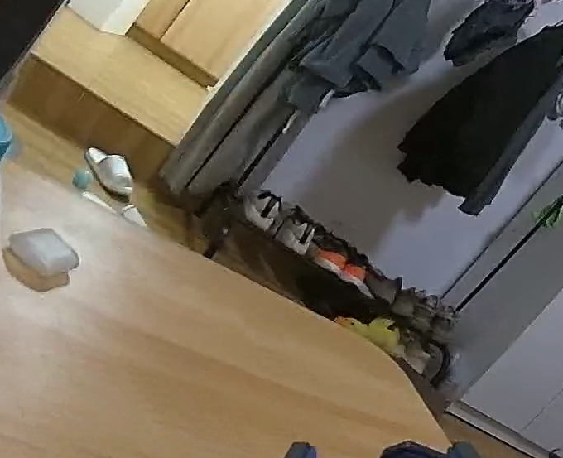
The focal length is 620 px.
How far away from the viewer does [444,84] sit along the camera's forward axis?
214.7 centimetres

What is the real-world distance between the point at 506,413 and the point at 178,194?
4.860 ft

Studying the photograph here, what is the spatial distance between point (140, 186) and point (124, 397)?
1.866 metres

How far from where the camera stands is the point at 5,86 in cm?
152.6

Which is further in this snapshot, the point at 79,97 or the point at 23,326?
the point at 79,97

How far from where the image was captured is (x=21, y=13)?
152.3cm

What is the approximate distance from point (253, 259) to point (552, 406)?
131.7 centimetres

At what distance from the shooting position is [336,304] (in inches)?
88.08

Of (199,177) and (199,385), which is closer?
(199,385)

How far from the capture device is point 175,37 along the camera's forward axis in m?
3.376

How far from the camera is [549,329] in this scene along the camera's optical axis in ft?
6.785

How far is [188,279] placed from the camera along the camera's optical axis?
48.0 centimetres

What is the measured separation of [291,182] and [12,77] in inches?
41.00

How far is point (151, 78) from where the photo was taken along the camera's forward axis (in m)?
2.846

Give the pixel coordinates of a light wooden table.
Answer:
(192, 387)

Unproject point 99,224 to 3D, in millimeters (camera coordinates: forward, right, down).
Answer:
(457, -139, -6)

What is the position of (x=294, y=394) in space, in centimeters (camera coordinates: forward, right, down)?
(43.1, 0.8, 11.8)
